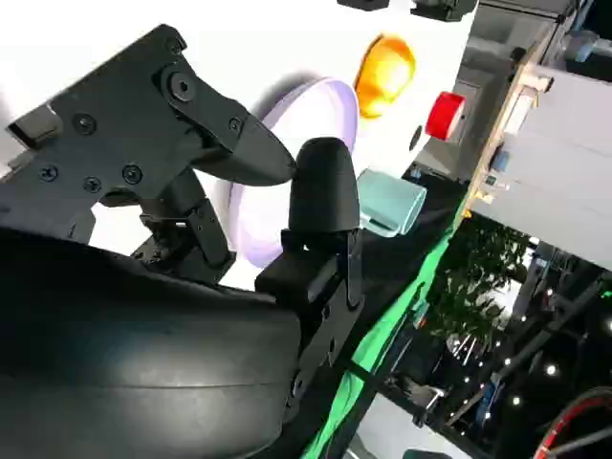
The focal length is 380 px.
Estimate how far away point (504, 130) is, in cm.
209.4
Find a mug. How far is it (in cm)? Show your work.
Position in the image: (392, 203)
Opposite edges: (376, 233), (394, 178)
Size in the image = √((394 - 376)² + (233 - 178)²) = 58 px
True size ≈ 8.8 cm
Depth = focal length · true size / size in the image = 380 · 8.8 / 58 = 57.7 cm
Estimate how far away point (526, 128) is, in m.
2.115
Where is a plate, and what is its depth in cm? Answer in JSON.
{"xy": [271, 205], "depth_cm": 36.1}
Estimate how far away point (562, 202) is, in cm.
226.2
